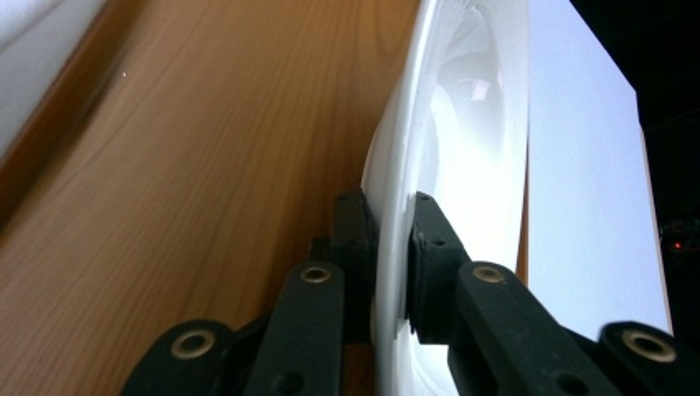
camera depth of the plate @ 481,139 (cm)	19
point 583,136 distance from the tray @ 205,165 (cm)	42
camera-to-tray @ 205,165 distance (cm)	15
